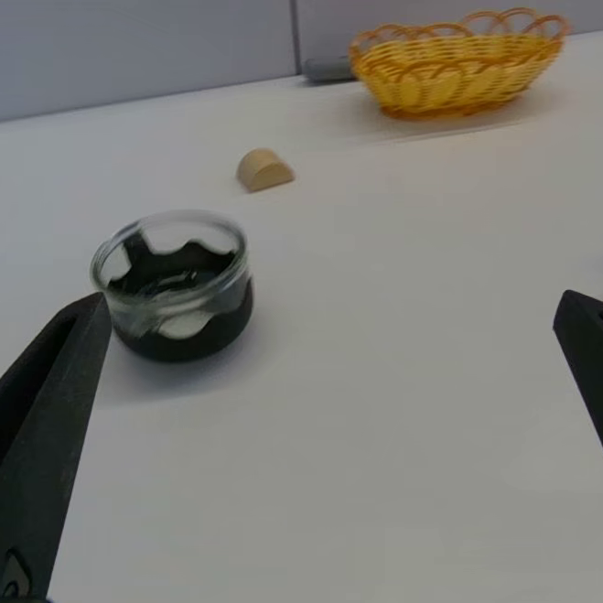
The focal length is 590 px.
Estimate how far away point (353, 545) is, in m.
0.22
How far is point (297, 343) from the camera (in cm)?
30.7
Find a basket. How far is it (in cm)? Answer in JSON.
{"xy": [444, 69], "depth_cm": 46.5}
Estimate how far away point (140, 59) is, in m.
0.57
